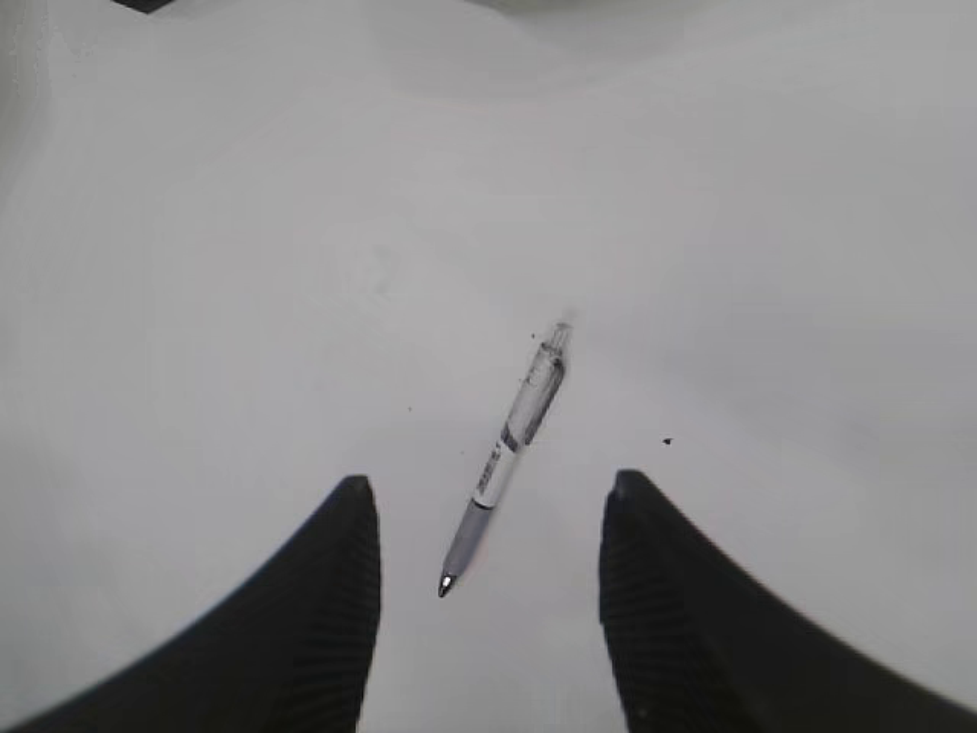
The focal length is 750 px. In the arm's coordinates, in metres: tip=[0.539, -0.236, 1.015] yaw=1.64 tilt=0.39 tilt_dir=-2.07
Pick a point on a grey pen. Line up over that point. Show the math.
Grey pen: pixel (547, 370)
Going straight down, the gripper lands at: (640, 289)
Offset right in the image ≈ -0.039 m
Offset up in the image ≈ -0.037 m
Image right, in the arm's axes = (cos(yaw), sin(yaw)) = (cos(1.64), sin(1.64)) = (-0.069, 0.998)
Image up, in the arm's axes = (-sin(yaw), cos(yaw)) = (-0.998, -0.069)
Move = offset right × image right + offset up × image up = -0.039 × (-0.069, 0.998) + (-0.037) × (-0.998, -0.069) = (0.040, -0.036) m
Target = tip + move = (0.539, -0.236) + (0.040, -0.036) = (0.579, -0.272) m
Distance to move = √(0.040² + (-0.036)²) = 0.054 m
Lined up to begin with (within 0.02 m)? 0.054 ≥ 0.02, so no
